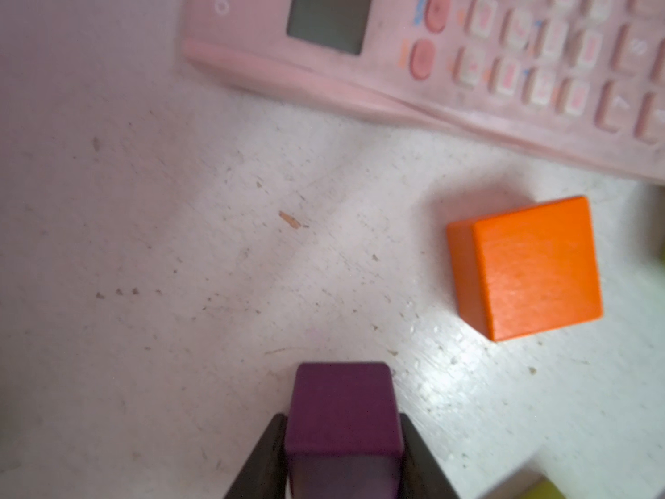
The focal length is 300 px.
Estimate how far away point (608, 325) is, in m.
0.092
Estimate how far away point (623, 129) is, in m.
0.076
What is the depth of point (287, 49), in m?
0.071
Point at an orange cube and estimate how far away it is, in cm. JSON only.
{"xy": [523, 255], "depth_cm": 7.2}
